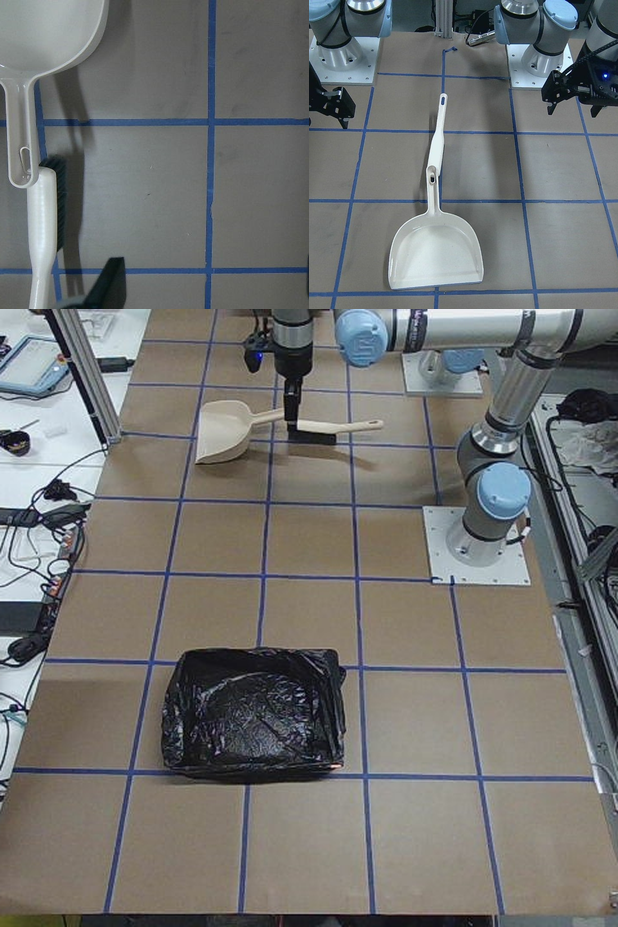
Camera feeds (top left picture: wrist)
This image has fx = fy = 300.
- how much do we translate the arm in the plane perpendicular to the gripper's axis to target the pan at x=44, y=32
[A] 21cm right; 20cm down
[B] 21cm left; 20cm up
[C] 21cm right; 20cm up
[D] 21cm left; 20cm down
- B
- How far should I advance the hand so its fingertips are level with the pan at x=44, y=32?
[A] 12cm
[B] 54cm
[C] 113cm
[D] 25cm
- D
